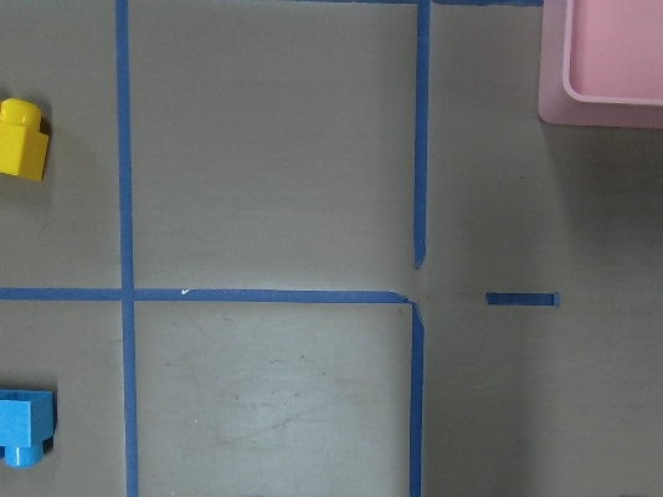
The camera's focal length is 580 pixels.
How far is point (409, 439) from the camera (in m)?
0.488
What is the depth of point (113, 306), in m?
0.477
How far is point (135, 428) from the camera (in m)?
0.486
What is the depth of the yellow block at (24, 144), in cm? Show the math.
Physical span ≈ 5.9 cm
Edges: (24, 101), (24, 178)
Span in the image = 178 - 101 = 77 px
Depth = focal length * physical span / span in the image = 580 * 5.9 / 77 = 44.4 cm
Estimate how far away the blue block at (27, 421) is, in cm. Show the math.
Physical span ≈ 6.1 cm
Edges: (27, 390), (27, 466)
Span in the image = 466 - 390 = 76 px
Depth = focal length * physical span / span in the image = 580 * 6.1 / 76 = 46.6 cm
